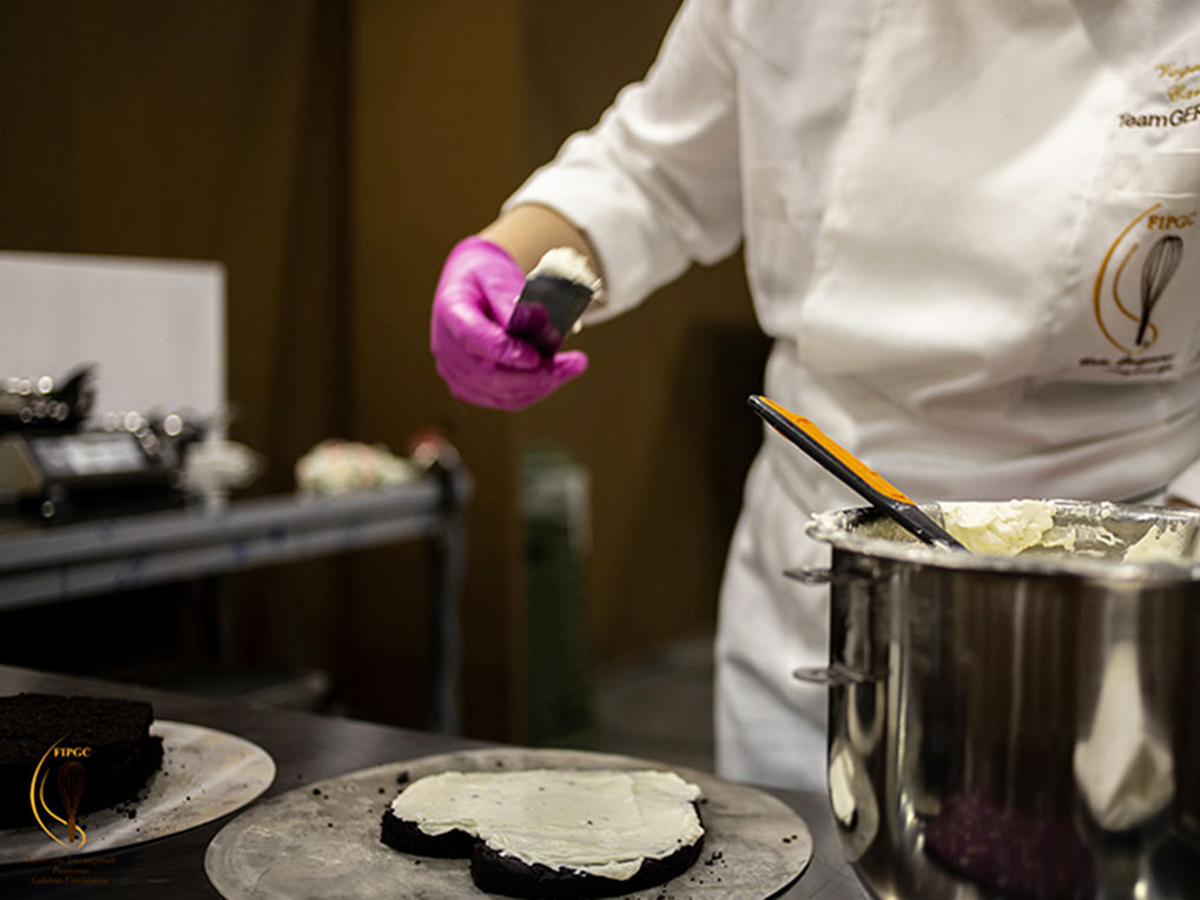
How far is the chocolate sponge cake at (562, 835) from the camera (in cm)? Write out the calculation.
Edge pixels: (381, 835), (704, 835)
Physical size: about 19.7 cm
Size in pixels = 704 - 381 = 323 px
Focal length: about 1200 px
Distance from the camera = focal length * physical size / size in pixels = 1200 * 19.7 / 323 = 73.2 cm
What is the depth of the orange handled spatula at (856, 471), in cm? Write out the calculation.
Edge pixels: (752, 394), (949, 548)
Physical size: about 14.0 cm
Size in pixels = sqrt((949 - 752)^2 + (548 - 394)^2) = 250 px
Distance from the camera = focal length * physical size / size in pixels = 1200 * 14.0 / 250 = 67.2 cm
